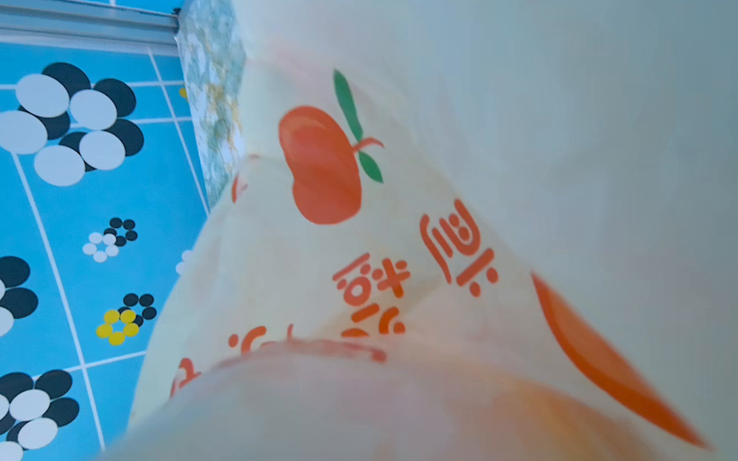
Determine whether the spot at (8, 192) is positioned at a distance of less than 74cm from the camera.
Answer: Yep
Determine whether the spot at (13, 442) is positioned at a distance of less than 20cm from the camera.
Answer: Nope
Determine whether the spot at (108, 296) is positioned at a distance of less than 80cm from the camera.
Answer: Yep
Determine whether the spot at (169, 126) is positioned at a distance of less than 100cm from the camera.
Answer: Yep
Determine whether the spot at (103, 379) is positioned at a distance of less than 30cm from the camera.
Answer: Nope
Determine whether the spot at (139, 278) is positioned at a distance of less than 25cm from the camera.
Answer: Nope
